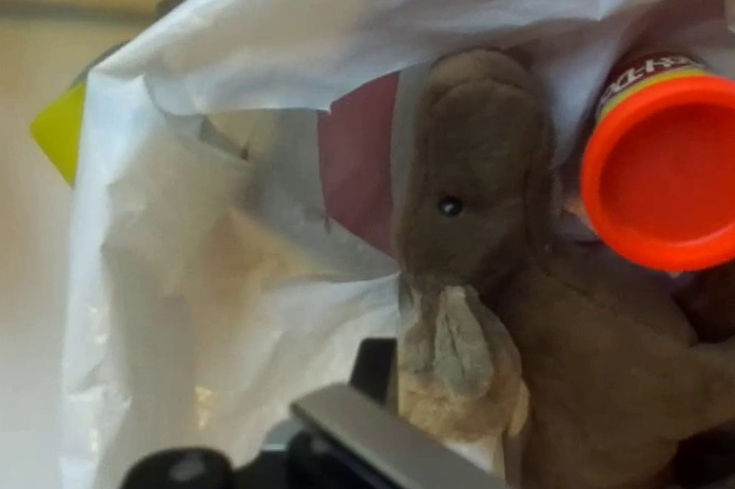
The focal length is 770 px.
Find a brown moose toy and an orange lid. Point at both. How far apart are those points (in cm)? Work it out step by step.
Brown moose toy: pixel (604, 360), depth ≈ 22.5 cm
Orange lid: pixel (688, 173), depth ≈ 19.0 cm
Offset in the image plane ≈ 5.3 cm
Depth offset = 22.5 - 19.0 = 3.5 cm
Straight-line distance = sqrt(offset in the image plane^2 + depth offset^2) = sqrt(5.3^2 + 3.5^2) = 6.4 cm
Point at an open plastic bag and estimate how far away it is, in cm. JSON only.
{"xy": [141, 298], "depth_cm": 18.8}
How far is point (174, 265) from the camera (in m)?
0.195
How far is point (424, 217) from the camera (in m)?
0.200
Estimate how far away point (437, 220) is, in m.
0.200
